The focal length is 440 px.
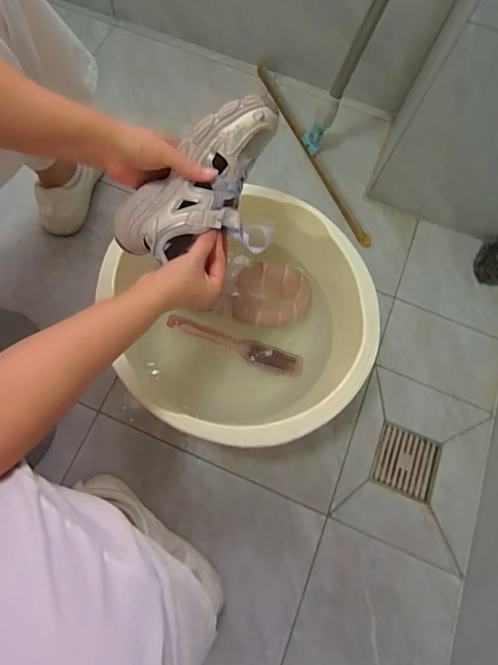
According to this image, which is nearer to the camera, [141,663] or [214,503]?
[141,663]

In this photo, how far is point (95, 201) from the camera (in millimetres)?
861

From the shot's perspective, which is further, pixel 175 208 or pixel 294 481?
pixel 294 481

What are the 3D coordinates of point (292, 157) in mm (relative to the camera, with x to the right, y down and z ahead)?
(90, -369, 903)

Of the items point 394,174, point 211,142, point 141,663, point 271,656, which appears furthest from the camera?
point 394,174

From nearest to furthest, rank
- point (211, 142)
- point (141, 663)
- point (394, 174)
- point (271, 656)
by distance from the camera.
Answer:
1. point (141, 663)
2. point (211, 142)
3. point (271, 656)
4. point (394, 174)

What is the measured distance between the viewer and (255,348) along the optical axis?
0.724 metres

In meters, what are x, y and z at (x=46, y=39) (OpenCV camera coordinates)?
(-0.259, -0.376, 0.526)

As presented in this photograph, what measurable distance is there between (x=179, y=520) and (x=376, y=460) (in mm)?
332

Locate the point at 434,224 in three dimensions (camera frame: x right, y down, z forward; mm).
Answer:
(370, -220, 884)

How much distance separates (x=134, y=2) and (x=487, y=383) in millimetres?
1117

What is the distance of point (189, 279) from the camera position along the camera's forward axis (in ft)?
1.589

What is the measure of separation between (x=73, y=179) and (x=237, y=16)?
1.817ft

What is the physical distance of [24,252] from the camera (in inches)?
31.62

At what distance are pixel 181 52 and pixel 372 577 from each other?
114.2cm

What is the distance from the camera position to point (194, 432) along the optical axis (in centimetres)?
56.6

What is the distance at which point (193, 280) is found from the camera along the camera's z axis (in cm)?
48.6

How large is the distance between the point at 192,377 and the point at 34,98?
45.3 cm

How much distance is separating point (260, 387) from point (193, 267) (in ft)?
0.979

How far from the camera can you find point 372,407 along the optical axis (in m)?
0.770

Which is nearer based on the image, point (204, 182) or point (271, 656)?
point (204, 182)

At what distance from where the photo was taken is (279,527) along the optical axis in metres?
0.695

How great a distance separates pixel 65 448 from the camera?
2.309 feet
